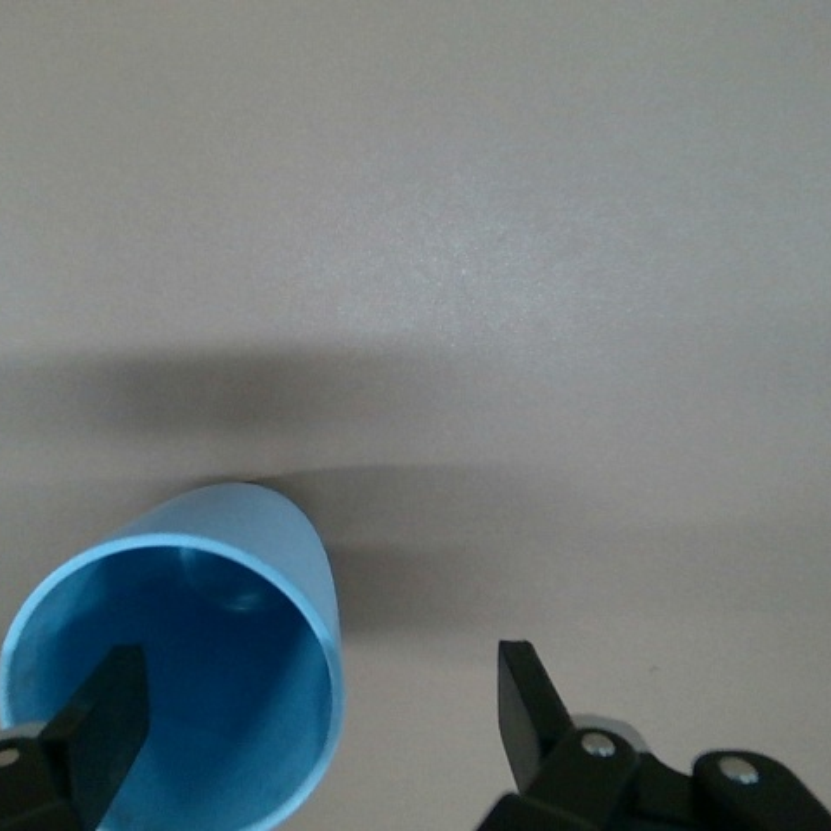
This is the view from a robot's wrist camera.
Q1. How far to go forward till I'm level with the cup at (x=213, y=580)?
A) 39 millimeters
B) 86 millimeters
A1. B

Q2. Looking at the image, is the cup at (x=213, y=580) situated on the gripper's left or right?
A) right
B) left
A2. B

